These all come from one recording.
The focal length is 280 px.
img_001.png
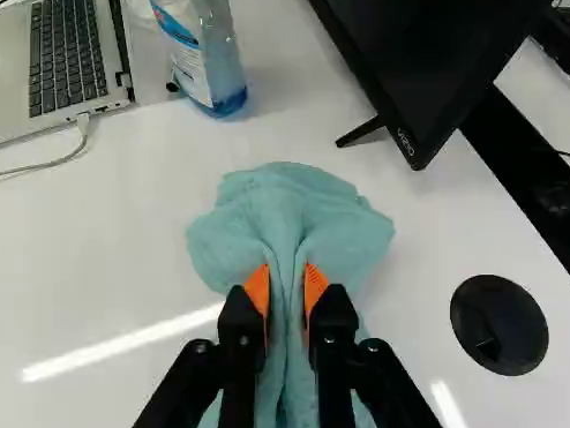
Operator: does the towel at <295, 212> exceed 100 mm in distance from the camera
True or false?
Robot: True
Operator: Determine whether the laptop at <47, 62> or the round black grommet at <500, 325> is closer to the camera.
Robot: The round black grommet
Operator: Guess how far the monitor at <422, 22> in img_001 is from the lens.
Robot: About 217 mm
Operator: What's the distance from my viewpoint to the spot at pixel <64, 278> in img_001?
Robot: About 274 mm
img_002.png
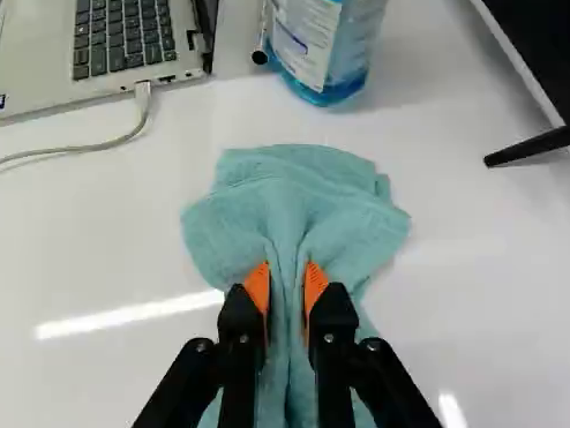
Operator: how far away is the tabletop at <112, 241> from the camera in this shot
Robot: About 221 mm
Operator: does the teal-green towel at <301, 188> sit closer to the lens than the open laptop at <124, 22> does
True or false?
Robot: True
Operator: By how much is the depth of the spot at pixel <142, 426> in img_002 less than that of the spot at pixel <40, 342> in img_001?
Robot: 159 mm
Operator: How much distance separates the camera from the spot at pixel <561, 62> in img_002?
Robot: About 208 mm
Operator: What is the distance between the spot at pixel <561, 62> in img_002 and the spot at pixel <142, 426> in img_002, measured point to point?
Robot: About 338 mm
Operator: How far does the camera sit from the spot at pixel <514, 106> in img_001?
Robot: About 366 mm
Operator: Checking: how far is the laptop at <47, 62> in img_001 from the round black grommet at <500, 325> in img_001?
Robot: About 647 mm
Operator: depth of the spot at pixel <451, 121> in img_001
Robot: About 223 mm
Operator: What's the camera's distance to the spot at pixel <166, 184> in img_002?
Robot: About 241 mm
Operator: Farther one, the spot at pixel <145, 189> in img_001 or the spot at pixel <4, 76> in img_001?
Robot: The spot at pixel <4, 76> in img_001
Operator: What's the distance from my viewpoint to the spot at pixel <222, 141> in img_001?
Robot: About 349 mm
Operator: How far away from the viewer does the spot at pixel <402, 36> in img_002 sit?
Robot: About 310 mm
